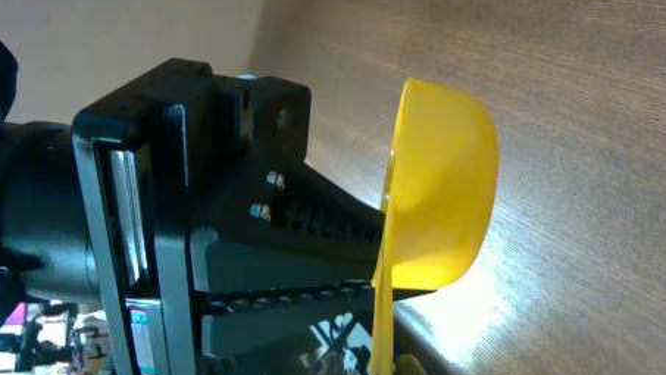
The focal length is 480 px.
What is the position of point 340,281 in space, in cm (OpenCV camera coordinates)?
(0.3, 2.9, 14.4)

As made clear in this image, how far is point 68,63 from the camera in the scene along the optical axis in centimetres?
67.4

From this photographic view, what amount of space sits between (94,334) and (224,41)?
1.598 meters

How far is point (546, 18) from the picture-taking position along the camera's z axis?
324 mm

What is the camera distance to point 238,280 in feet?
0.440

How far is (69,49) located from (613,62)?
2.157ft

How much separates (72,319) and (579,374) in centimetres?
209.7

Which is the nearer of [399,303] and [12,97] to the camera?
[12,97]

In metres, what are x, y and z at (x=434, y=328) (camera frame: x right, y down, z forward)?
(0.084, 0.117, 0.385)

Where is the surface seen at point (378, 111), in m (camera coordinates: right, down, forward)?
(0.047, -0.076, 0.480)

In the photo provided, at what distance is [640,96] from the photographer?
26.4 cm

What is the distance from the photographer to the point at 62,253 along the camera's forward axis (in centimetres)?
14.2

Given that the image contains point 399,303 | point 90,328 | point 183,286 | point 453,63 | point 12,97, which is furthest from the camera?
point 90,328

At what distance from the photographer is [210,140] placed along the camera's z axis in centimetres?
14.8

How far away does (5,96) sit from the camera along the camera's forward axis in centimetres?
16.9

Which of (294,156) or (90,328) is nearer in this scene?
(294,156)

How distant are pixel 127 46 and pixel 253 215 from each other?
2.123 ft

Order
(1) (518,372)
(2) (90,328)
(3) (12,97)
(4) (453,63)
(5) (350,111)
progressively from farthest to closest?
(2) (90,328) > (5) (350,111) > (4) (453,63) > (1) (518,372) > (3) (12,97)

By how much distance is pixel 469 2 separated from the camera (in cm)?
38.8

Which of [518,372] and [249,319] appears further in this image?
[518,372]

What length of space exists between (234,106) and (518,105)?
25.0cm

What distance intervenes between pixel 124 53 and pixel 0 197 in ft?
2.026

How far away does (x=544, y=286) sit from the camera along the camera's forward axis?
304 mm
